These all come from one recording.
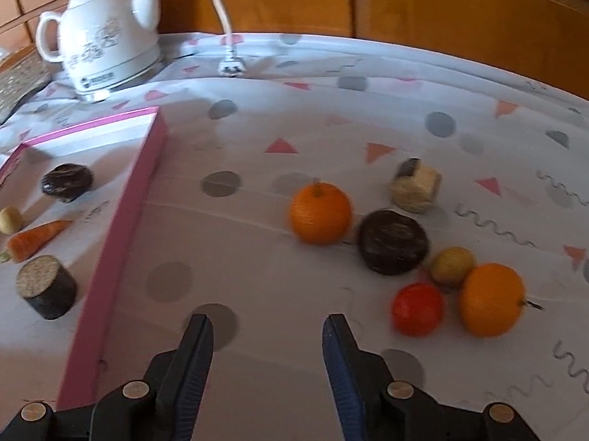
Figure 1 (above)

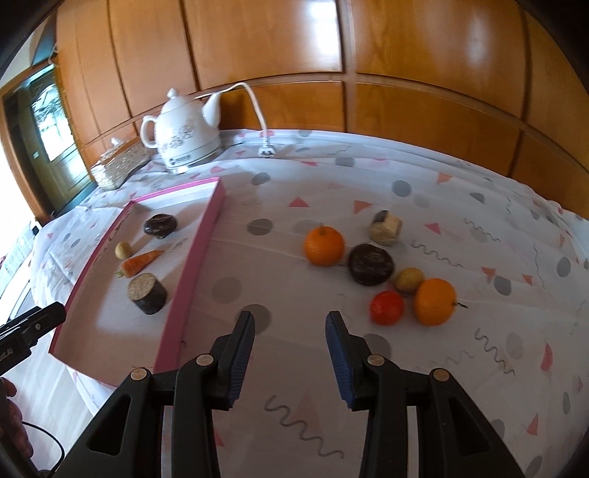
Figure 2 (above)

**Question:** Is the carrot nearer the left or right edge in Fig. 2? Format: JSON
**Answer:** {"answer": "left"}

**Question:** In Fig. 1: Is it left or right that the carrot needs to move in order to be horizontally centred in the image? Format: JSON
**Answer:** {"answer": "right"}

